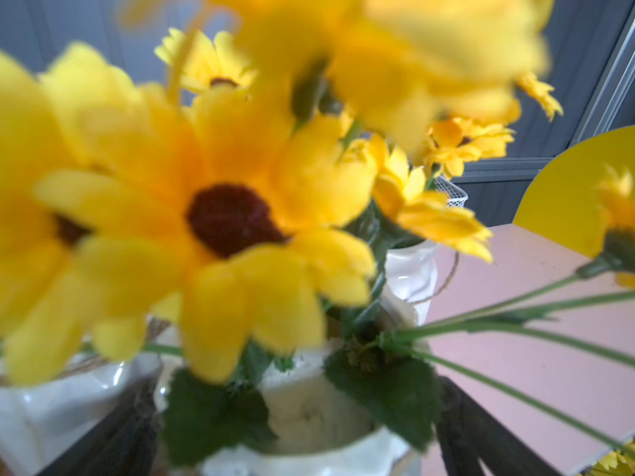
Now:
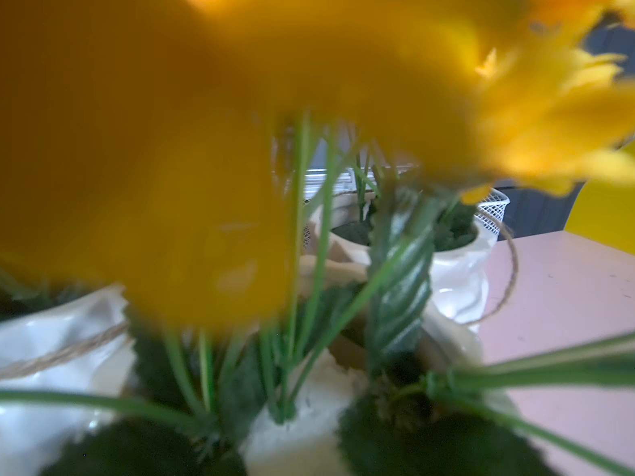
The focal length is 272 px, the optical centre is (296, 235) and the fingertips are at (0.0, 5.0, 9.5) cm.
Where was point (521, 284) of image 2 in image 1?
[464, 272]
